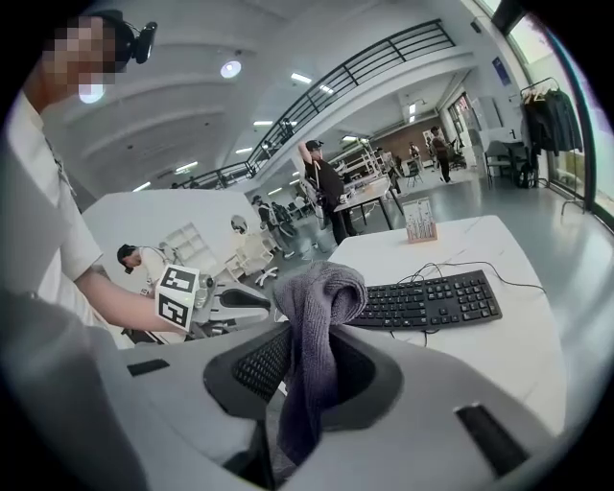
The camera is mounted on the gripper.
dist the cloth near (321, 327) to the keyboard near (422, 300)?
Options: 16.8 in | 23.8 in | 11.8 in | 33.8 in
11.8 in

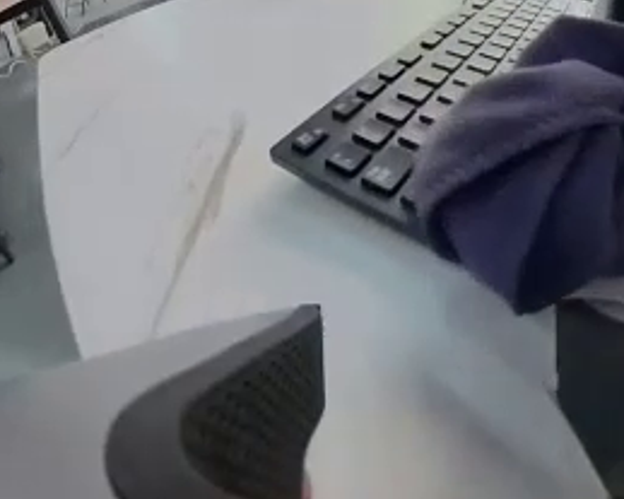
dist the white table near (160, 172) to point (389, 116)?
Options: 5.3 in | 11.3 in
5.3 in

